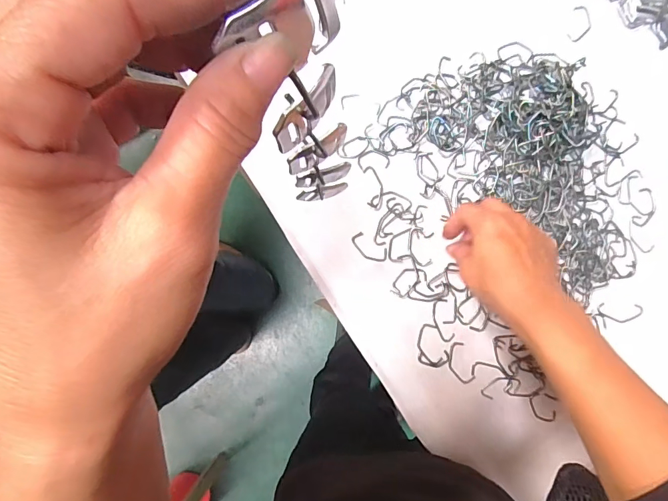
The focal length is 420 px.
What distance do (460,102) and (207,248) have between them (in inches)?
14.19

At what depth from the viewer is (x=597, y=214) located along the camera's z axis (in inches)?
15.26

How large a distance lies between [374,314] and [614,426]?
0.216m

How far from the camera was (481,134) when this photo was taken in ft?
1.288

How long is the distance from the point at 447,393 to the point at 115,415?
0.339m

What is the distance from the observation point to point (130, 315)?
0.323 feet

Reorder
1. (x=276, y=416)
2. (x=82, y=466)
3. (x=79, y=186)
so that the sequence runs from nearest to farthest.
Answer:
(x=79, y=186)
(x=82, y=466)
(x=276, y=416)

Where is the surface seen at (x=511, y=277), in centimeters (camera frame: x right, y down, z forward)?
(12.5, 1.9, 28.3)

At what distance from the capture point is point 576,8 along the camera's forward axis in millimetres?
395

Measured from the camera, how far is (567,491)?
0.291m

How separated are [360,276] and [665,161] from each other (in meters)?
0.321

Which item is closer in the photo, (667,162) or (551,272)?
(551,272)

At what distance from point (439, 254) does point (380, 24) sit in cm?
23.6

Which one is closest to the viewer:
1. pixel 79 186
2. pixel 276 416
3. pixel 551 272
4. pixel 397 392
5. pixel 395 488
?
pixel 79 186

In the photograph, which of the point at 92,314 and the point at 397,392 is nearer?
the point at 92,314

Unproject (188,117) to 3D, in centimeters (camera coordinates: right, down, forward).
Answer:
(-3.4, -3.1, 10.2)

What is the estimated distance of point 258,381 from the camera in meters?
1.177

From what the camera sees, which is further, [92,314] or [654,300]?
[654,300]

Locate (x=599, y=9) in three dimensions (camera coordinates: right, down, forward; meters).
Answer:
(0.263, -0.239, 0.391)

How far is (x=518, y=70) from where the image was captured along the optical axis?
39.4cm

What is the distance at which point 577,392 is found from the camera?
0.243 m

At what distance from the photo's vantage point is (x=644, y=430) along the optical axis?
0.715 feet

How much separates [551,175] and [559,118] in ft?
0.171
